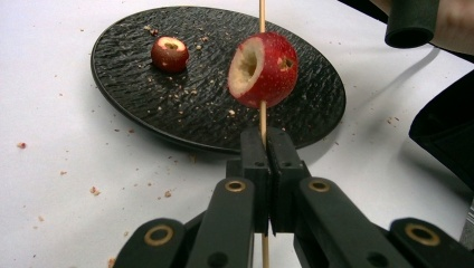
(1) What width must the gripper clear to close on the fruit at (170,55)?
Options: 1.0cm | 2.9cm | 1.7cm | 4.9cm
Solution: 2.9cm
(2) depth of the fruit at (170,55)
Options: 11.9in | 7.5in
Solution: 7.5in
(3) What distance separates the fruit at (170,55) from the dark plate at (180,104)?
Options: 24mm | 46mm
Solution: 46mm
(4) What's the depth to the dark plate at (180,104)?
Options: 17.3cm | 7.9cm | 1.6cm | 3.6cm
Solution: 17.3cm
